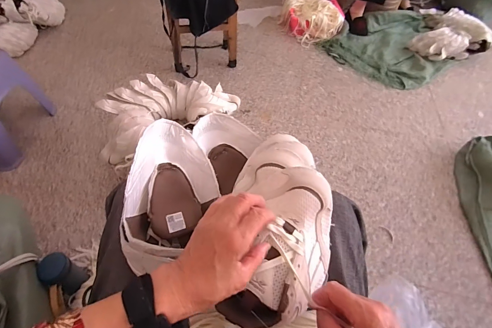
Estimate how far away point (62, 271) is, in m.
0.684
